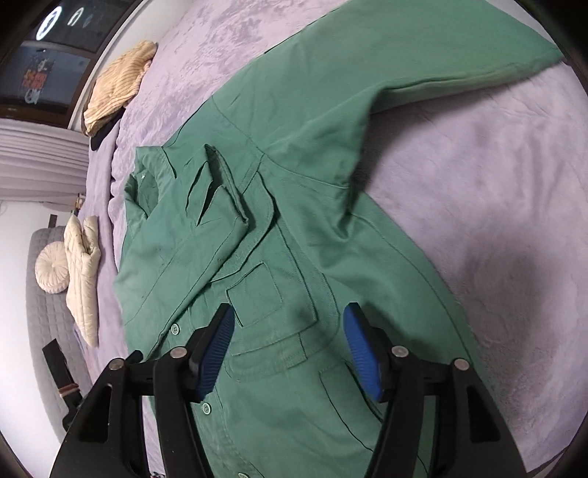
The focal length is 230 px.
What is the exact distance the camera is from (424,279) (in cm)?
10.8

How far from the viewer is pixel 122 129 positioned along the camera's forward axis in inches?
23.41

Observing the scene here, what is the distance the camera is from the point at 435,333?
98 mm

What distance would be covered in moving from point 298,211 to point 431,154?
0.098 m

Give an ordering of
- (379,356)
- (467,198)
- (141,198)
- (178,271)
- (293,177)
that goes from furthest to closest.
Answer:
(141,198) > (178,271) > (293,177) > (467,198) > (379,356)

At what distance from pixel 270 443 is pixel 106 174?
84.2 centimetres

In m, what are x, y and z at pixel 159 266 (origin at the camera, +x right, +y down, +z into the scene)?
(-0.192, 0.023, 0.301)

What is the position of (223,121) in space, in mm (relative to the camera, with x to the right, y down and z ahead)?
(-72, -144, 215)

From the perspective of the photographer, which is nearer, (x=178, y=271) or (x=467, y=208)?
(x=467, y=208)

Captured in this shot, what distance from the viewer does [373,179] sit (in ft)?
0.439

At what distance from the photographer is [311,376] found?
144 millimetres

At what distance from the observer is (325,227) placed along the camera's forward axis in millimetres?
143

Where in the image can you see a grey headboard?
(48, 313)

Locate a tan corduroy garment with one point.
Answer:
(118, 85)

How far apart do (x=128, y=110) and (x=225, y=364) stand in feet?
3.207

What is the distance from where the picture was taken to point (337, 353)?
0.442 ft

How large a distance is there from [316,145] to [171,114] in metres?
0.316

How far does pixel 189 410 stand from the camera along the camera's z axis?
5.1 cm

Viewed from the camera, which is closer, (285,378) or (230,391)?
(285,378)

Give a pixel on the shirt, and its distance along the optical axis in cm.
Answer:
(294, 239), 16.8 cm
